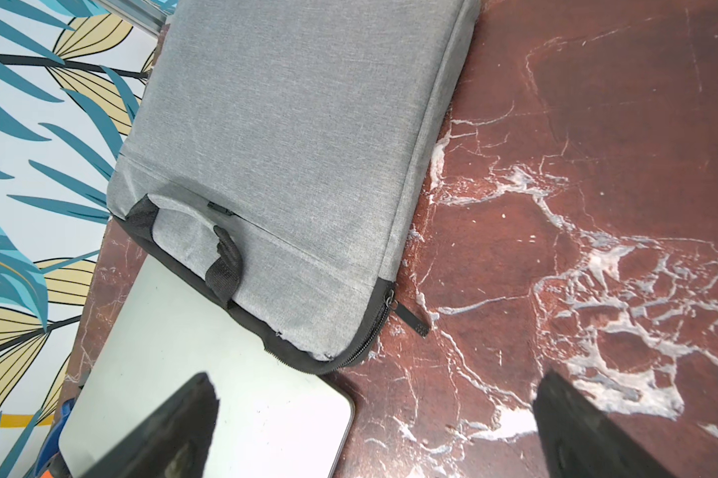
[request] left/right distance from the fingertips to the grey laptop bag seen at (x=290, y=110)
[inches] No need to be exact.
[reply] 3 inches left.
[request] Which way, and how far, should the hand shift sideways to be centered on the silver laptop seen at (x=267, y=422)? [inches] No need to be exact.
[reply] 3 inches left.
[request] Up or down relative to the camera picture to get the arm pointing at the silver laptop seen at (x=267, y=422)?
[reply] Down.
